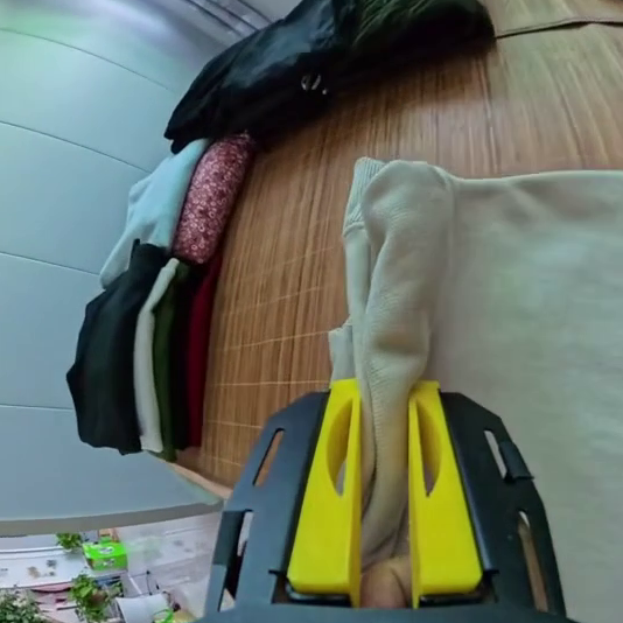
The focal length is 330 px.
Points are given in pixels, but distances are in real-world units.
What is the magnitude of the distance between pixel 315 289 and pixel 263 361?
0.143m

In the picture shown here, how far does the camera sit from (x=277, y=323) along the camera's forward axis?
0.526 m

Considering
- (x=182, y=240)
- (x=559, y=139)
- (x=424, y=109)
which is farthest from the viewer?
(x=182, y=240)

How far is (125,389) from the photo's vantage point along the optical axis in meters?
0.546

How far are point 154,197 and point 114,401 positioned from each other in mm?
446

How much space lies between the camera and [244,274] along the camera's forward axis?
0.650 m

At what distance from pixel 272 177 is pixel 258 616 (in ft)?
2.450

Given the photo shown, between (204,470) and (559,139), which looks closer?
(559,139)

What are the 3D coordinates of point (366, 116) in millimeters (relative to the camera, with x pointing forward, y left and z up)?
(549, -79, 356)

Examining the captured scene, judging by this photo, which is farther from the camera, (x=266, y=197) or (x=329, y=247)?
(x=266, y=197)

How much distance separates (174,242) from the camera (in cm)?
67.6

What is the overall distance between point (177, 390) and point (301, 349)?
302 mm

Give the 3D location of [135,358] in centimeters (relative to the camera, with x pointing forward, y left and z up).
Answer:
(55.9, 31.9, -6.7)

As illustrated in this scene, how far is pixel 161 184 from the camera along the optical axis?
2.419ft

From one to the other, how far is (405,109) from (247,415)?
0.559 meters

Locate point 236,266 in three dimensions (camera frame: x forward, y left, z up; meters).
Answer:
(0.688, 0.156, 0.095)

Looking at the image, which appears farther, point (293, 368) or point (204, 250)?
point (204, 250)

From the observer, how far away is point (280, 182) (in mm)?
670

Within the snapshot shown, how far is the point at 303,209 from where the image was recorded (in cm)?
57.6

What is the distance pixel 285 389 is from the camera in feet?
1.539

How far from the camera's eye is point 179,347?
24.91 inches

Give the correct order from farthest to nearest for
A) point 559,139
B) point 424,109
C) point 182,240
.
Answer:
point 182,240, point 424,109, point 559,139

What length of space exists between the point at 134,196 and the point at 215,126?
31.4cm
